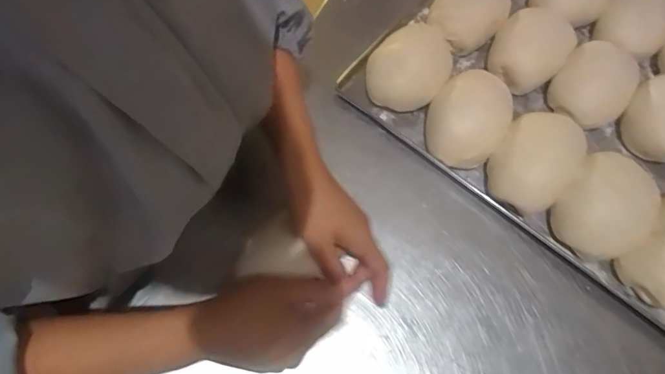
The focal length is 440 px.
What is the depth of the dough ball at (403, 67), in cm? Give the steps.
Edge pixels: (410, 22), (409, 111)
True size ≈ 11.0 cm
Size in the image = √((410 - 409)² + (111 - 22)²) = 89 px
Depth = focal length · true size / size in the image = 440 · 11.0 / 89 = 54.4 cm
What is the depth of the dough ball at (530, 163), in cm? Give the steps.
Edge pixels: (567, 116), (507, 203)
True size ≈ 11.9 cm
Size in the image = √((567 - 507)² + (203 - 116)²) = 106 px
Depth = focal length · true size / size in the image = 440 · 11.9 / 106 = 49.4 cm
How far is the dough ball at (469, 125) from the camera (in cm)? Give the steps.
Edge pixels: (469, 69), (469, 169)
True size ≈ 11.7 cm
Size in the image = 169 - 69 = 100 px
Depth = focal length · true size / size in the image = 440 · 11.7 / 100 = 51.5 cm
